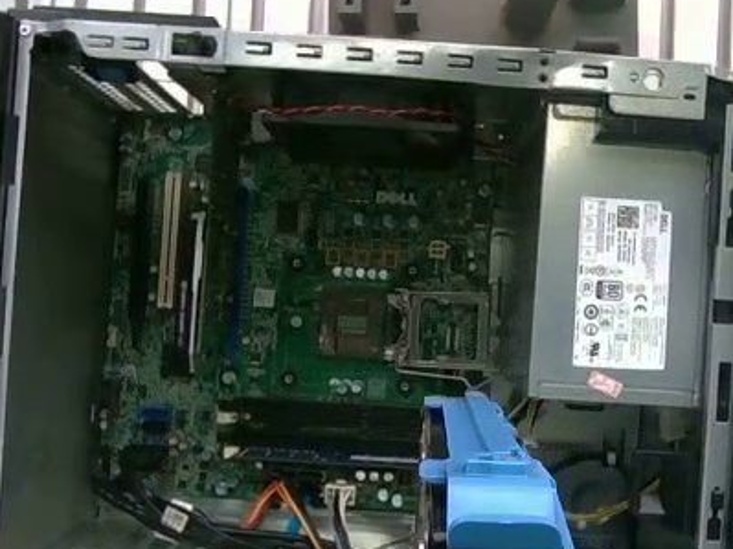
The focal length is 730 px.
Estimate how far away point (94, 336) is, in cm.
45.5
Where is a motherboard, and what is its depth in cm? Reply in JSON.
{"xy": [302, 294], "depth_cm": 47.2}
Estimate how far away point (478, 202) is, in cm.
47.4
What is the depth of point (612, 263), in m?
0.334
